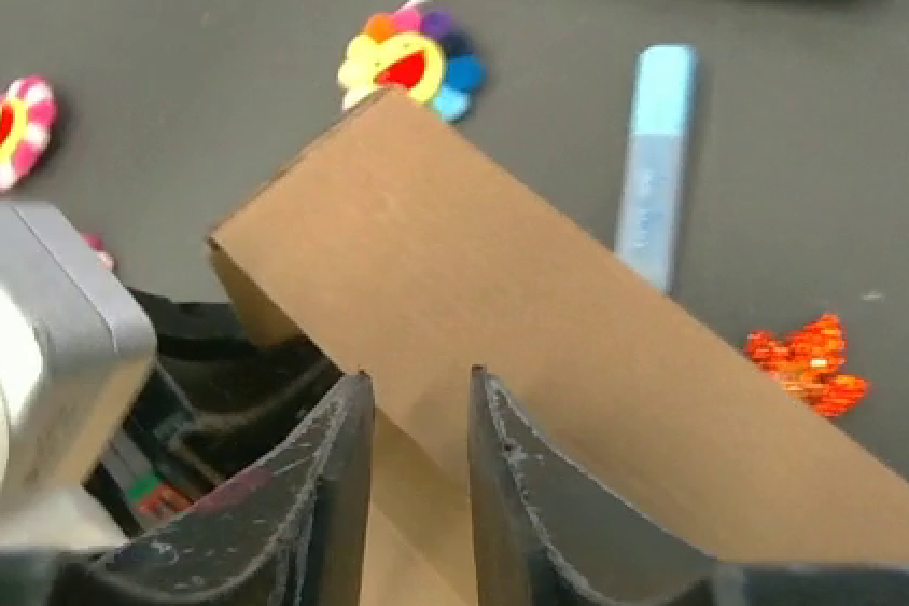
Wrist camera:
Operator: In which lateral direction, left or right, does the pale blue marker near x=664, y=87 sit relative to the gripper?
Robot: Right
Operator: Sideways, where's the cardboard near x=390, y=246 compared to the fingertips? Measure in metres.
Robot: Left 0.007m
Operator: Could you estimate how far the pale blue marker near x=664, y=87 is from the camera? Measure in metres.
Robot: 0.374m
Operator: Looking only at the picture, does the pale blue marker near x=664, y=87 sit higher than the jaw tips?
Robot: Yes
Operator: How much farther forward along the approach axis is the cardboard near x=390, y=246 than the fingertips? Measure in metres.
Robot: 0.047m
